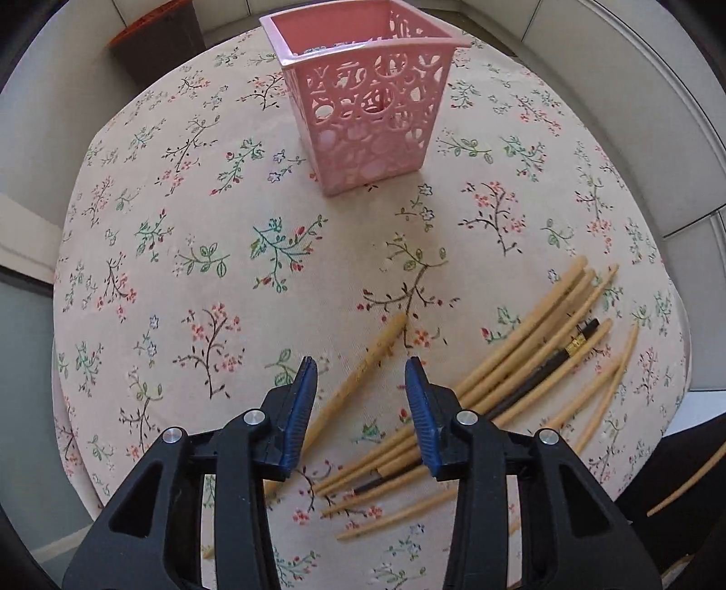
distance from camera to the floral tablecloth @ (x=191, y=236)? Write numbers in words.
sixteen centimetres

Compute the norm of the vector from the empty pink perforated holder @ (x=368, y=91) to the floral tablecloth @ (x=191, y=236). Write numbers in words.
fourteen centimetres

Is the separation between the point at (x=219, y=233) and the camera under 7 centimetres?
no

